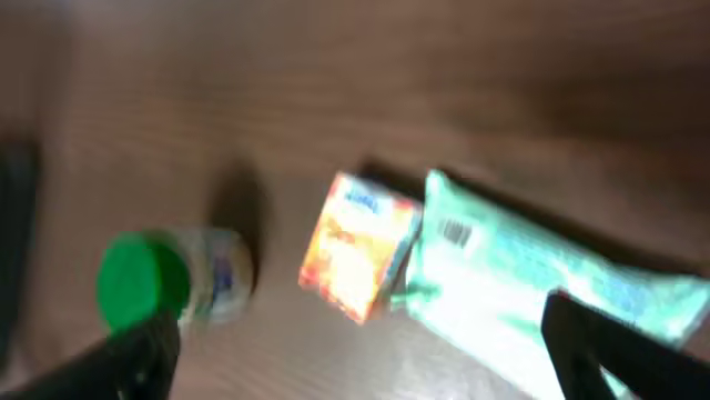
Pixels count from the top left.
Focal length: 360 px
Which half of the photo should I crop off to keep the green packet at pixel (489, 261), left or right? Left
If you sort the green-lidded jar and the green packet at pixel (489, 261) by x ascending, which is at index 0, the green packet at pixel (489, 261) or the green-lidded jar? The green-lidded jar
Which direction, left or right, would you tug the green-lidded jar to get it farther from the middle of the image? Left
